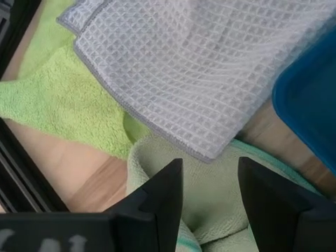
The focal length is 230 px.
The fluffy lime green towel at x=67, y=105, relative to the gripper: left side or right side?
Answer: Left.
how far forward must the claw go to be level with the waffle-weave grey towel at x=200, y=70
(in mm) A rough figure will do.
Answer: 105 mm.
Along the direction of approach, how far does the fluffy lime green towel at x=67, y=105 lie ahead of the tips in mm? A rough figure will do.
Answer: 153 mm.
